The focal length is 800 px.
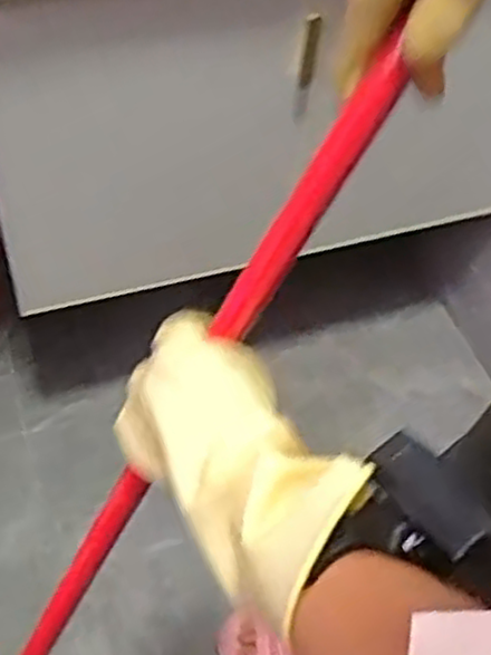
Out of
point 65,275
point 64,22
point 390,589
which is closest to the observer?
point 390,589

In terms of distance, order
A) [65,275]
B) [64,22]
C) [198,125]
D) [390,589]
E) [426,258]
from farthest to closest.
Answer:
[426,258], [65,275], [198,125], [64,22], [390,589]

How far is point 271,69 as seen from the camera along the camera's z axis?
35.12 inches

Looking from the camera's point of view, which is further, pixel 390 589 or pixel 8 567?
pixel 8 567

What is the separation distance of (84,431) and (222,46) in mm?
751

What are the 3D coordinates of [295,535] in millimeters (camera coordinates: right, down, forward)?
(21, 89, 353)

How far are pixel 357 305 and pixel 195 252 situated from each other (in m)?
0.61

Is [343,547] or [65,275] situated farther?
[65,275]

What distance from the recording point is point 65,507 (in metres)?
1.26

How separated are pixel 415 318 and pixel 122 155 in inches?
29.54

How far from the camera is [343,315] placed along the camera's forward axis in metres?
1.64

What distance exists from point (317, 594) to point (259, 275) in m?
0.18

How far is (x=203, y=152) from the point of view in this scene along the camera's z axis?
38.33 inches

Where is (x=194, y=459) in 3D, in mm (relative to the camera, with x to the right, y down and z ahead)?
(-27, 68, 421)

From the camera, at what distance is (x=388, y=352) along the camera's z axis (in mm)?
1464

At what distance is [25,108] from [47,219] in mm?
187

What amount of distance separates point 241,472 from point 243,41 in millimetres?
574

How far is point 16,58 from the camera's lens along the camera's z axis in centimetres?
72.7

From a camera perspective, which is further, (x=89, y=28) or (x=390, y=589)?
(x=89, y=28)

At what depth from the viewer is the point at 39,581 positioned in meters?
1.21

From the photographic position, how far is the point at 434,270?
164.3cm

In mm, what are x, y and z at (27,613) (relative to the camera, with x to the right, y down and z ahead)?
(-323, 420, 1195)

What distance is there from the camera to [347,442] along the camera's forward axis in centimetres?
136.4
